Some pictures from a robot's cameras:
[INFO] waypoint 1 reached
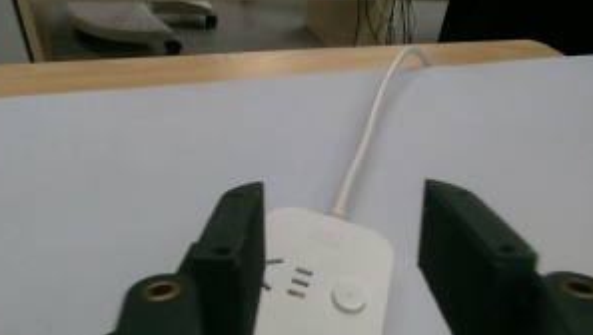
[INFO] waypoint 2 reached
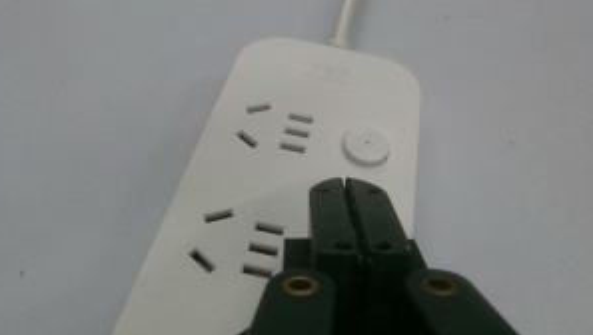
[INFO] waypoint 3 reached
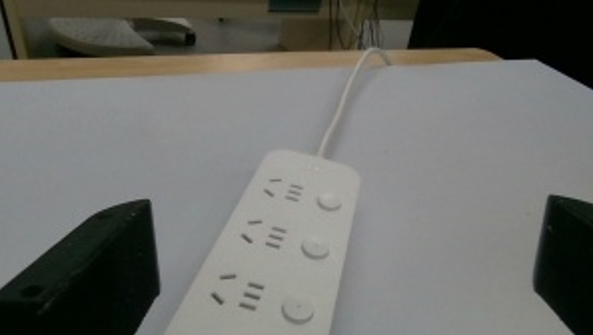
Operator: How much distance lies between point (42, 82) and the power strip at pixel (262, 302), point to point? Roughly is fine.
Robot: Looks like 318 mm.
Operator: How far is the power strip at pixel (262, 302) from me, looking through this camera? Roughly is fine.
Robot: It's 198 mm away.
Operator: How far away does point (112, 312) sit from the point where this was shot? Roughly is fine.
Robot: 80 mm.
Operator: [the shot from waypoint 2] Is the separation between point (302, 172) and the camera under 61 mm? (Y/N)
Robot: N
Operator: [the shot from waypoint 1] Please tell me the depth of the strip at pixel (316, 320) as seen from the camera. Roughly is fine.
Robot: Approximately 175 mm.
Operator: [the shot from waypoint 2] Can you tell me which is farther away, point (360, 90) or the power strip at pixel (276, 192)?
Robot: point (360, 90)
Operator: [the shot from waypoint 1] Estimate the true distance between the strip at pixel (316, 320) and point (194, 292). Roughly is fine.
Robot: Around 117 mm, point to point.
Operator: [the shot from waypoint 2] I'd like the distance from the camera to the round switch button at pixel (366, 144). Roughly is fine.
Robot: About 137 mm from the camera.
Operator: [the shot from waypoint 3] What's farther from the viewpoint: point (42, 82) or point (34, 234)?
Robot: My answer is point (42, 82).
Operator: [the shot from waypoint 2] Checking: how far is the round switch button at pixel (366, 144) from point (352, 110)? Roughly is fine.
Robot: About 16 mm.
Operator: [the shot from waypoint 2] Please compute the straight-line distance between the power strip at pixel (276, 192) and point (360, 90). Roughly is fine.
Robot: Roughly 52 mm.
